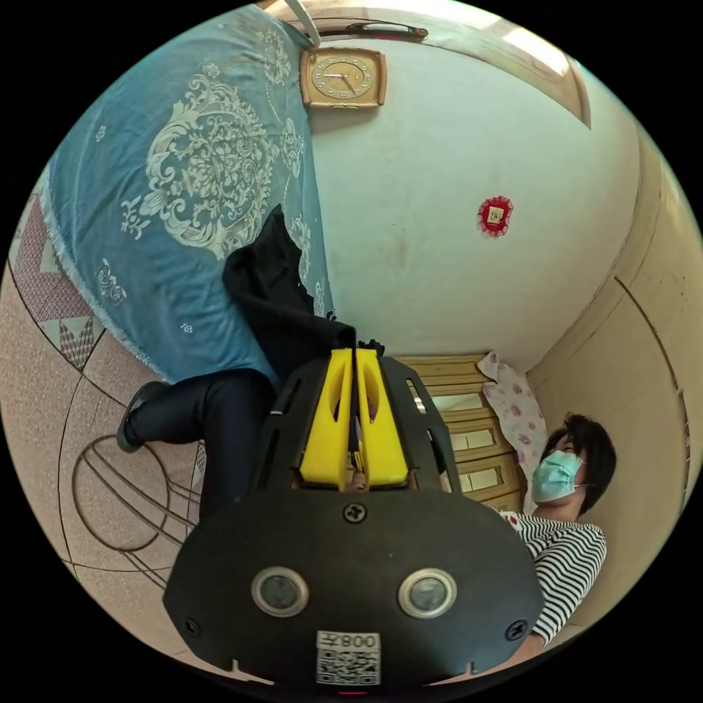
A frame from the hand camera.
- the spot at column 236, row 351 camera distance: 0.342 m
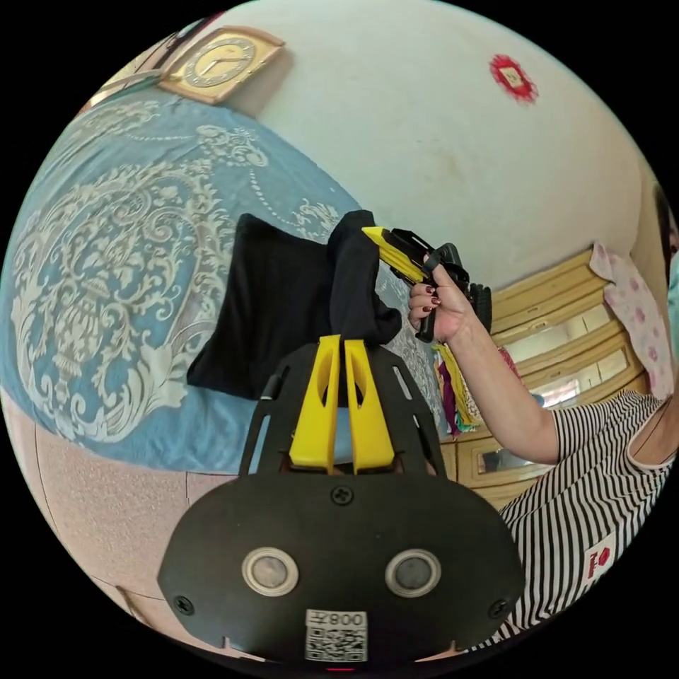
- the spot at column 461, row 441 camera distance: 1.305 m
